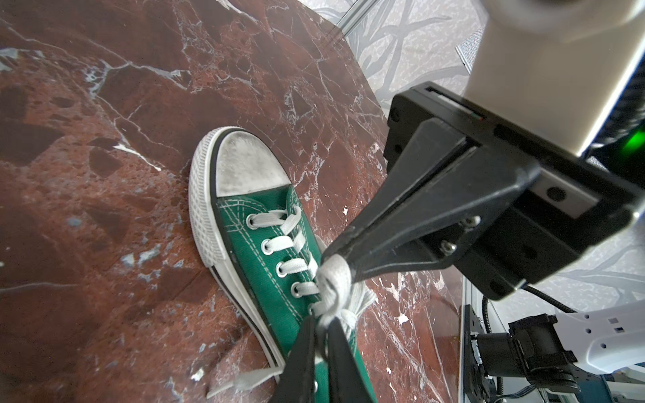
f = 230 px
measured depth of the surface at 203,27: 240 mm
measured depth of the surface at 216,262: 145 mm
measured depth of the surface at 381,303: 285 mm
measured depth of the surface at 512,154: 88 mm
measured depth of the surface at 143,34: 186 mm
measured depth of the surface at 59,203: 116 mm
